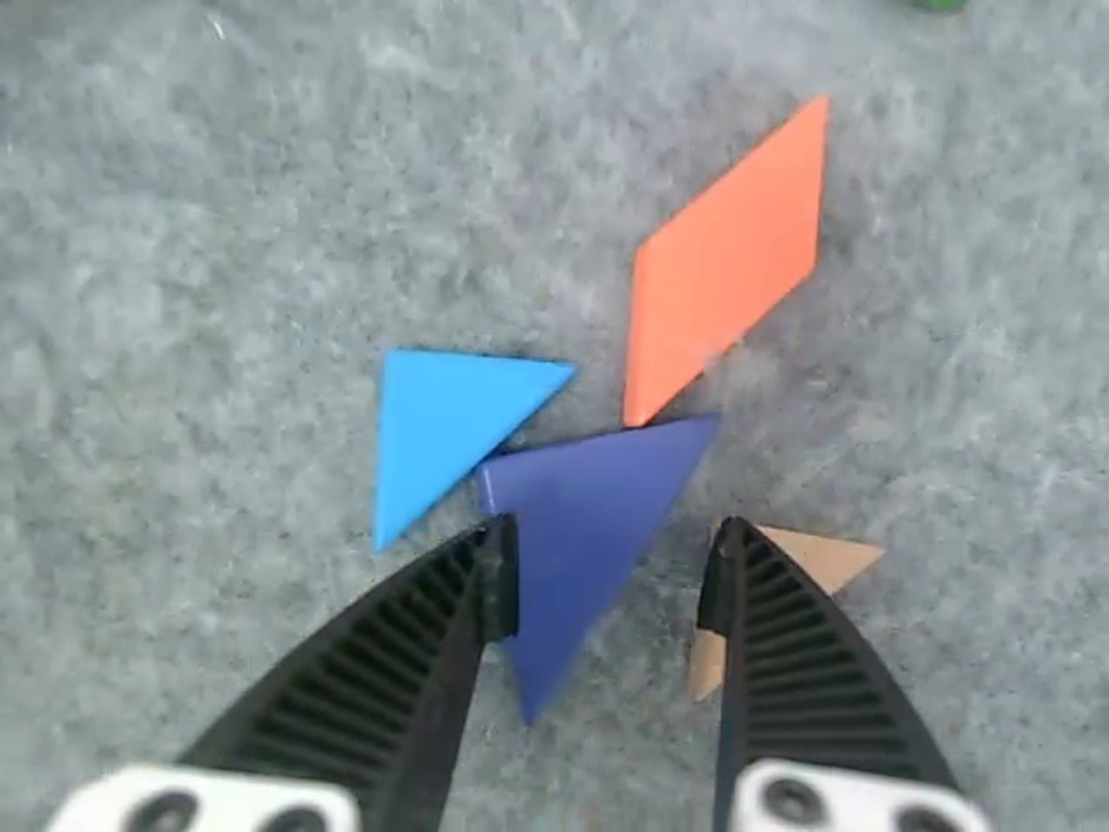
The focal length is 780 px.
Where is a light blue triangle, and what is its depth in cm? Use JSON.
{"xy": [442, 435], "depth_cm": 13.8}
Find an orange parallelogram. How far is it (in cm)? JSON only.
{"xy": [728, 260], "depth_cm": 15.1}
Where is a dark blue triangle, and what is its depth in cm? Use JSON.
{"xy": [590, 510], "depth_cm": 14.4}
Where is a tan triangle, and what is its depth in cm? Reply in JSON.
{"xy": [823, 562], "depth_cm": 15.9}
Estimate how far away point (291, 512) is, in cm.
13.8
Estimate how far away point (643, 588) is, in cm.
15.4
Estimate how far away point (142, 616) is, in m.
0.13
